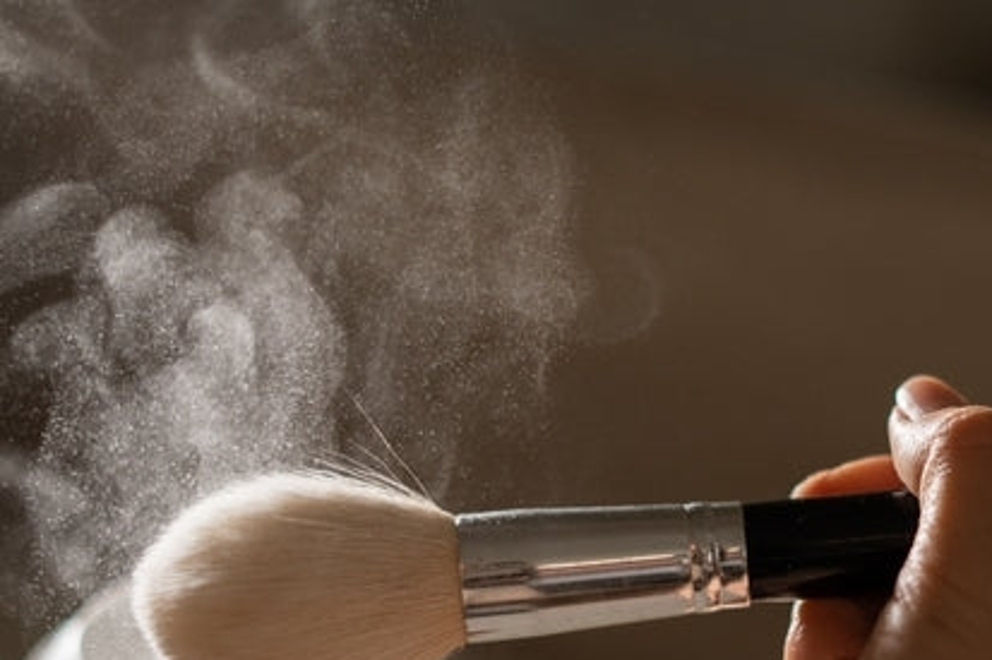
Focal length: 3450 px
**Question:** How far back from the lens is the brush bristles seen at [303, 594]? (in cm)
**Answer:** Around 52.2 cm.

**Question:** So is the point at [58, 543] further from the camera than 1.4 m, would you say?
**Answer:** No.

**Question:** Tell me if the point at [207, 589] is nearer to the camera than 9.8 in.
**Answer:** No.

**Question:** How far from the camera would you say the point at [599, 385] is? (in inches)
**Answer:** The depth is 22.6 in.

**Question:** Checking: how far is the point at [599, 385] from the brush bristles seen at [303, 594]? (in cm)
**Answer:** Straight line: 7.5 cm.

